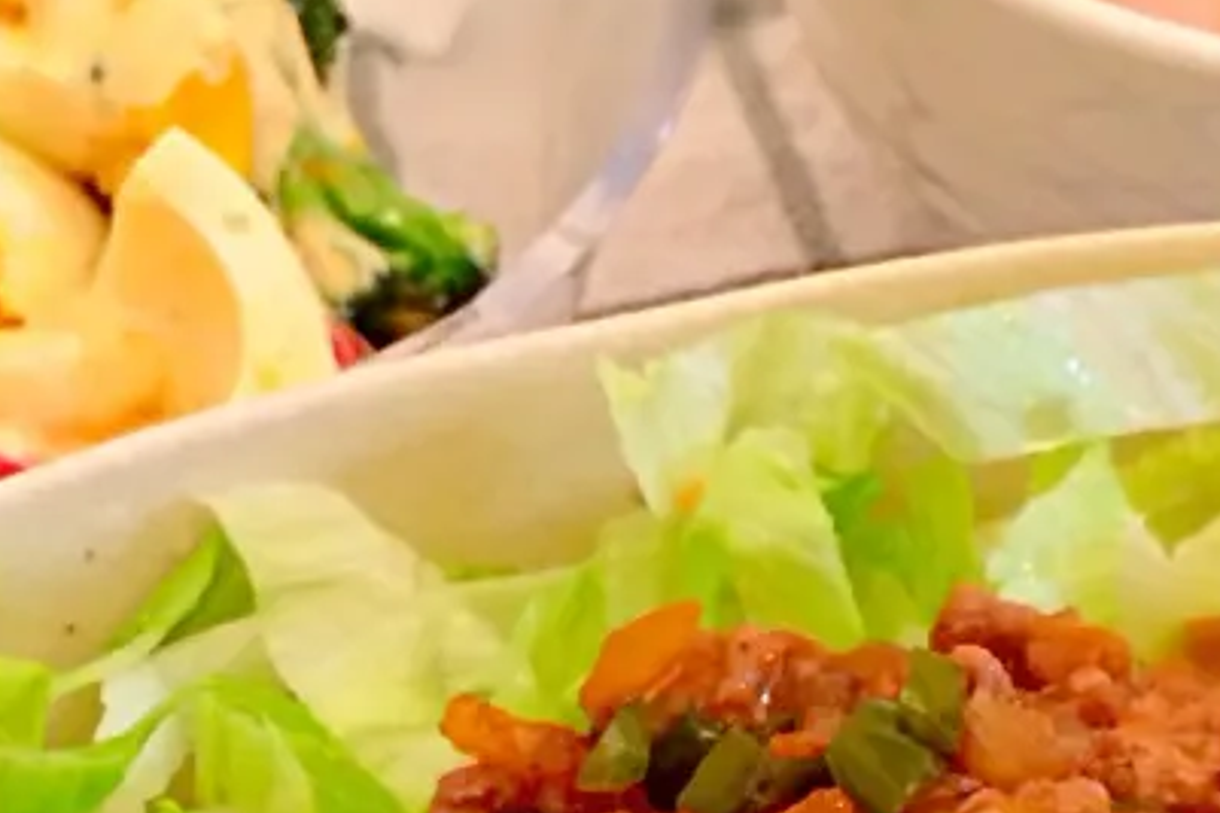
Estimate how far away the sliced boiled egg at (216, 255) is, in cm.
27.8
